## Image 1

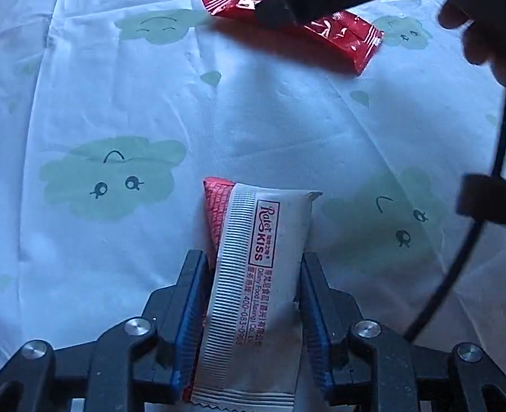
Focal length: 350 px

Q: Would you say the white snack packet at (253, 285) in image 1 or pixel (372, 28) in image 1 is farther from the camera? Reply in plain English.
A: Looks like pixel (372, 28) in image 1.
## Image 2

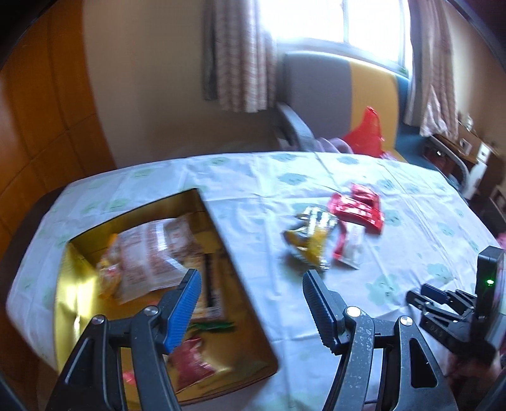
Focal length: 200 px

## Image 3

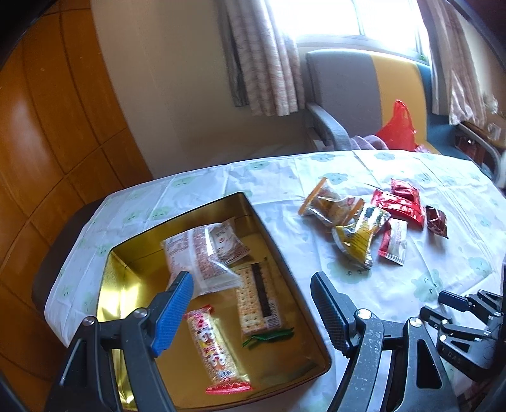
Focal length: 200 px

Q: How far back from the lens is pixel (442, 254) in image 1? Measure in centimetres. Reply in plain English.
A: 14 centimetres from the camera.
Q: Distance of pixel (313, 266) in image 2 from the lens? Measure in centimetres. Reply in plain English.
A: Close to 26 centimetres.
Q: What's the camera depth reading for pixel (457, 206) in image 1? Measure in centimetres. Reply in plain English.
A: 15 centimetres or so.
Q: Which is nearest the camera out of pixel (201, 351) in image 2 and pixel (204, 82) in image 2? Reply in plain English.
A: Pixel (201, 351) in image 2 is nearer the lens.
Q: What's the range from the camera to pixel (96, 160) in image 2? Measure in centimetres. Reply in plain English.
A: Pixel (96, 160) in image 2 sits about 115 centimetres away.
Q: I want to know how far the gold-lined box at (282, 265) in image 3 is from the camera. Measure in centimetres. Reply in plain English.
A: That's 21 centimetres.
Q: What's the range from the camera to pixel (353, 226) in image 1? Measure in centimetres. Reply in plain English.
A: The depth is 14 centimetres.
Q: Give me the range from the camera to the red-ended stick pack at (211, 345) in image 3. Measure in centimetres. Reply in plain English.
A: I'd say 17 centimetres.
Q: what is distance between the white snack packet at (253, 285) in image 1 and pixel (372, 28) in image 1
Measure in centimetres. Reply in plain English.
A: roughly 20 centimetres
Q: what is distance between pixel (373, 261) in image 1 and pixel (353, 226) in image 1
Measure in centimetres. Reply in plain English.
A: Just about 2 centimetres.
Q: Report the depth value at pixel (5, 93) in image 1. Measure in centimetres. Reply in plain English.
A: Pixel (5, 93) in image 1 sits about 16 centimetres away.
